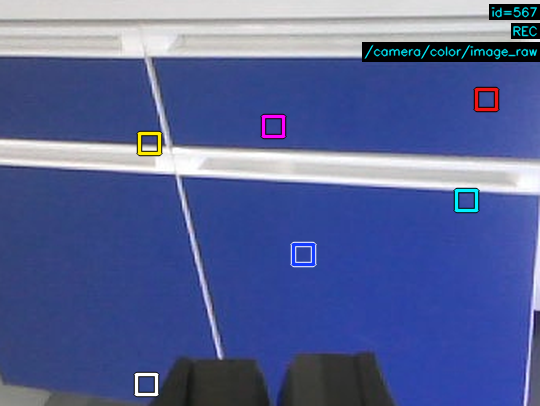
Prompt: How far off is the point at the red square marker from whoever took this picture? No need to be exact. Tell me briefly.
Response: Maybe 719 mm.

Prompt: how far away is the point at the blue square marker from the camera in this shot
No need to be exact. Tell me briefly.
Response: 897 mm.

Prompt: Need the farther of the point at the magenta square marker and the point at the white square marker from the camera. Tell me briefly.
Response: Probably the point at the white square marker.

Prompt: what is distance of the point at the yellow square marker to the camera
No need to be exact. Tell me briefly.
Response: Estimated at 866 mm.

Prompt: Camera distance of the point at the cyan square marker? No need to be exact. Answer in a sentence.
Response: The depth is 790 mm.

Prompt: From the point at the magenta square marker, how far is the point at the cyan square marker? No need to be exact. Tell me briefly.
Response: roughly 211 mm

